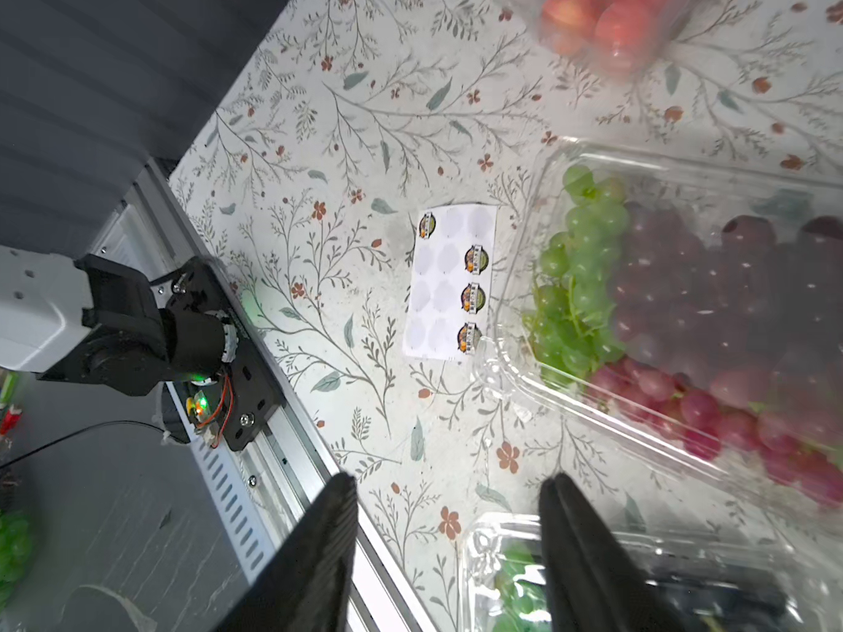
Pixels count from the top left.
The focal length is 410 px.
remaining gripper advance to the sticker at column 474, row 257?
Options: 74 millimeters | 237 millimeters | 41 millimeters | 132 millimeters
237 millimeters
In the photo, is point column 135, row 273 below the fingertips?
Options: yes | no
no
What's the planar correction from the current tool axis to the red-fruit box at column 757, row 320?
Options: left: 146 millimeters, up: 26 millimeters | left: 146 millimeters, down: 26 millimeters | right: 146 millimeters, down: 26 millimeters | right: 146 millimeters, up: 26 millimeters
right: 146 millimeters, down: 26 millimeters
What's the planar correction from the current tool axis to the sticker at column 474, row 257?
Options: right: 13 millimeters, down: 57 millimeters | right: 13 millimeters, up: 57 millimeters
right: 13 millimeters, down: 57 millimeters
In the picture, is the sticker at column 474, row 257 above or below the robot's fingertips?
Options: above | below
above
